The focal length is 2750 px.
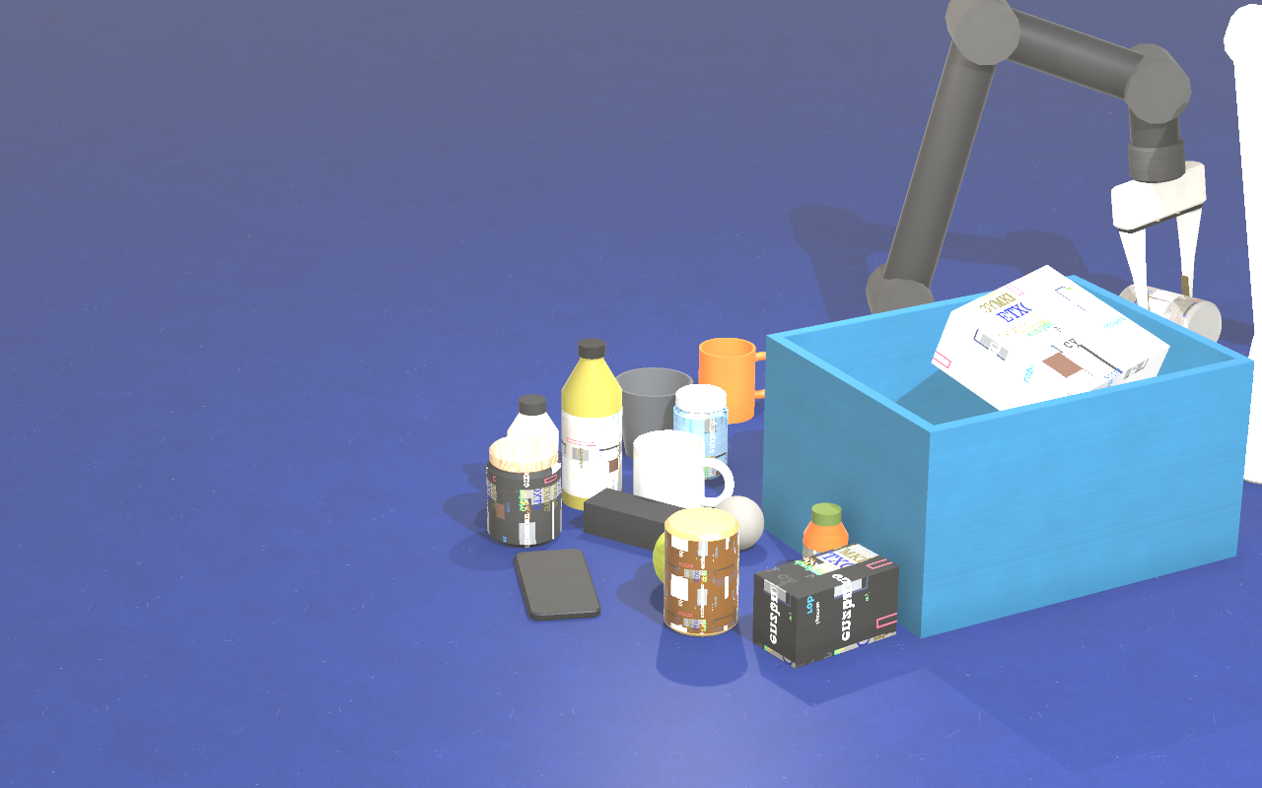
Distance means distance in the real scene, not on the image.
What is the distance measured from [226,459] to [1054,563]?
957 millimetres

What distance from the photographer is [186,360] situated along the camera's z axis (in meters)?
3.40

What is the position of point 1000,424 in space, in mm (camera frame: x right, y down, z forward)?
(358, 29, 2659)

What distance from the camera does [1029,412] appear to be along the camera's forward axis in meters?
2.67

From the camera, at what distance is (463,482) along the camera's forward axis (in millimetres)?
3054

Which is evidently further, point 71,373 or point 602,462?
point 71,373

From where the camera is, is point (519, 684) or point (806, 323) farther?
point (806, 323)

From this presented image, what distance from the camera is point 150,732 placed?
99.24 inches

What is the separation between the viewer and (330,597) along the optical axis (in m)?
2.78

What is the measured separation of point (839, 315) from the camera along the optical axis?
3.56 meters

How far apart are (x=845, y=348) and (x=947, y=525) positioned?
30.4 centimetres

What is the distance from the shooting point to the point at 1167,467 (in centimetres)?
278.9

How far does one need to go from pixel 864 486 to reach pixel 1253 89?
619mm

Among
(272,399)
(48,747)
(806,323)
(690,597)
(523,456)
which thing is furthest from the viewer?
(806,323)

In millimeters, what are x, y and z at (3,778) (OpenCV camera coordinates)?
(-558, 342, 2441)

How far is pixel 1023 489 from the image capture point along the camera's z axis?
8.867 ft

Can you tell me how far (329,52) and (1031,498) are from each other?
2.37m

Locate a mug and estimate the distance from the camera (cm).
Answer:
[675, 469], 292.3 cm
